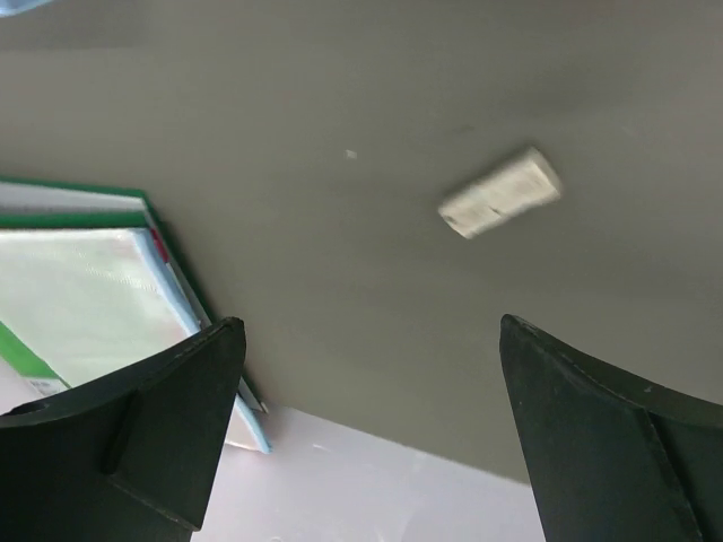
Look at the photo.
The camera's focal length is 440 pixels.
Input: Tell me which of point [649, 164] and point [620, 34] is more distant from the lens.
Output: point [649, 164]
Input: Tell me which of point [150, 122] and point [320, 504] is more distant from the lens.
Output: point [320, 504]
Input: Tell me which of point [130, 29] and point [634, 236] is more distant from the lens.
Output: point [130, 29]
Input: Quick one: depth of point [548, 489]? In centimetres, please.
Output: about 10.8cm
